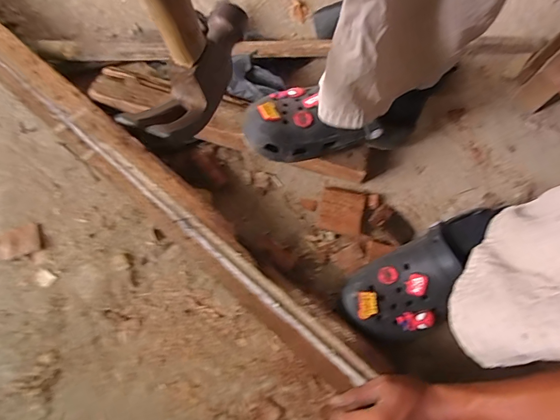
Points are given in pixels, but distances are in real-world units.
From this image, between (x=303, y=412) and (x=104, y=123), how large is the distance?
454mm

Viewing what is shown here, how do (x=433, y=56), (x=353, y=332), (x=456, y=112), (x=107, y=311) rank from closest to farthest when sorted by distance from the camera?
(x=433, y=56) → (x=353, y=332) → (x=107, y=311) → (x=456, y=112)

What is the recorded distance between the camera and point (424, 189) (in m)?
0.57

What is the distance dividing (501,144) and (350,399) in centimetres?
43.7

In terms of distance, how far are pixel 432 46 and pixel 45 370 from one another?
0.57 m

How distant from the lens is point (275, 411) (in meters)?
0.47

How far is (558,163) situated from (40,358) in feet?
2.53

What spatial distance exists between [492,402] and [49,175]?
60.2cm

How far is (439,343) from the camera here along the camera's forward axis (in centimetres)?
51.1

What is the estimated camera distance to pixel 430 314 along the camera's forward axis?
0.47 metres

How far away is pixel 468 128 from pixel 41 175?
0.64m

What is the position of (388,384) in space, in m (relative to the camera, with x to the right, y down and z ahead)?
(0.117, 0.188, 0.411)

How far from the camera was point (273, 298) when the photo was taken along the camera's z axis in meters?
0.46

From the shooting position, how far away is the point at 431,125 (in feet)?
1.92

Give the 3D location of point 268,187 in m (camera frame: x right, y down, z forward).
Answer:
(-0.016, -0.032, 0.559)

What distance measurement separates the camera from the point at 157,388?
1.565ft

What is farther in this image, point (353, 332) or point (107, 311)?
point (107, 311)

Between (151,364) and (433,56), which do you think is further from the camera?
(151,364)

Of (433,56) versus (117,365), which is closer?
(433,56)

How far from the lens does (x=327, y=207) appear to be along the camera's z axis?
0.54 m

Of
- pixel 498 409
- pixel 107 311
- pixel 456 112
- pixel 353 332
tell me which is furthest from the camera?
pixel 456 112

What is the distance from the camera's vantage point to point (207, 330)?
498 millimetres

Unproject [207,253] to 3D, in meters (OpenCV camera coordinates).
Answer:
(-0.089, 0.054, 0.477)
